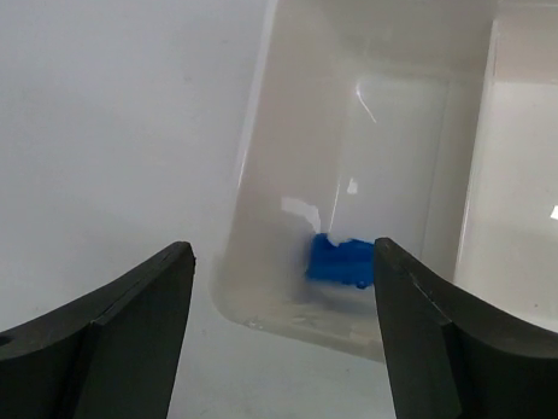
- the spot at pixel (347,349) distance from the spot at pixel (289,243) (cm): 7.9
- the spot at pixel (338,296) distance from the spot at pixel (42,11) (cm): 33.1
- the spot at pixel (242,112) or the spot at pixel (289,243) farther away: spot at pixel (242,112)
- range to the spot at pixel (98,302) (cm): 9.7
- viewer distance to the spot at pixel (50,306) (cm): 34.4
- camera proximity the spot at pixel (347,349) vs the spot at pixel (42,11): spot at pixel (347,349)
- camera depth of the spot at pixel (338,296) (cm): 26.1
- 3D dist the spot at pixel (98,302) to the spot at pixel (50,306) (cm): 28.1
